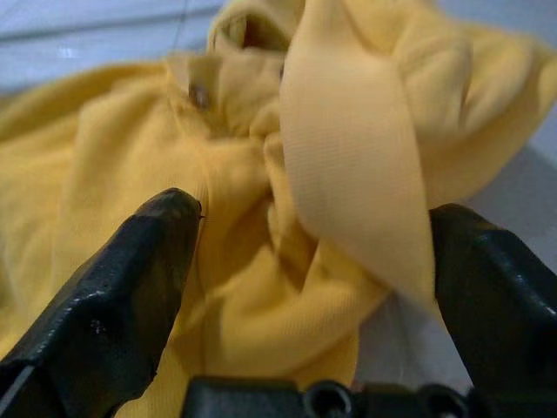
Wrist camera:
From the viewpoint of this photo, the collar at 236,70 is 139 mm away.
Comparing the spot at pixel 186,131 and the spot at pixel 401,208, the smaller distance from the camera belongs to the spot at pixel 401,208.
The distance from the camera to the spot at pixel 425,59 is 99 mm.
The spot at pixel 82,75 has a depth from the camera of 152 mm.
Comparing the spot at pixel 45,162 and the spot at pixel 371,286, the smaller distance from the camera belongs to the spot at pixel 371,286.
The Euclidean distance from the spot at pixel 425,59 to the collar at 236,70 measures 71 mm.
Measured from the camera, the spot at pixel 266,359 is 94 mm away.
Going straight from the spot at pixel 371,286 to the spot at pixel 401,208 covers 26 mm.
